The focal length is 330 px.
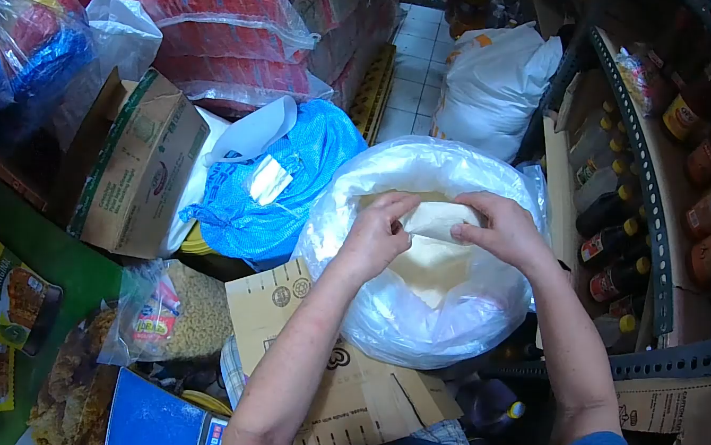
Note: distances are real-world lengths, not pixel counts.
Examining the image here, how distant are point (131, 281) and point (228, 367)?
0.853 feet

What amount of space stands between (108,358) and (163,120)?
480mm

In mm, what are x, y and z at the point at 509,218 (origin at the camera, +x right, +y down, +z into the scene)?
(177, -5, 345)

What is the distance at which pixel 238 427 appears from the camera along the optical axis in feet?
0.843

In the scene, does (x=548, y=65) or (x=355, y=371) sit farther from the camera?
(x=548, y=65)

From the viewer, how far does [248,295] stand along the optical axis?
532 mm

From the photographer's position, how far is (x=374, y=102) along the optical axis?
1025mm

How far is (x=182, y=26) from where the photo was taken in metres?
0.492

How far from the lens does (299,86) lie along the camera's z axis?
623mm

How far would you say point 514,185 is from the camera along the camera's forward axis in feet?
1.496

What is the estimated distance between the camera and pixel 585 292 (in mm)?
584

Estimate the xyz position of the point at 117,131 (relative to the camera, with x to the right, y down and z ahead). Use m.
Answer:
(-0.406, -0.159, 0.435)

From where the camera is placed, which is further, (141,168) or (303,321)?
(141,168)

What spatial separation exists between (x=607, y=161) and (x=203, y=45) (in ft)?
2.974

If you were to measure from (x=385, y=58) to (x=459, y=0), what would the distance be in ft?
2.274

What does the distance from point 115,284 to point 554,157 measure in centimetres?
100.8

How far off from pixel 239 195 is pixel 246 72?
27.4cm

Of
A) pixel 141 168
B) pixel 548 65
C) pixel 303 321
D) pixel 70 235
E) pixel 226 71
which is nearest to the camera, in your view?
pixel 303 321

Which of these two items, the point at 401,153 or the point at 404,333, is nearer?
the point at 404,333

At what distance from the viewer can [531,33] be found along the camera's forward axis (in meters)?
0.737

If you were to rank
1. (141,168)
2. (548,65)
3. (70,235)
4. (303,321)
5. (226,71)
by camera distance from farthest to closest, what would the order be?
(548,65)
(226,71)
(141,168)
(70,235)
(303,321)

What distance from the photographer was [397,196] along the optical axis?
0.412 metres

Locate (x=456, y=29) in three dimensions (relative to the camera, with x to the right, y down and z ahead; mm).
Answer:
(511, -975, 1382)
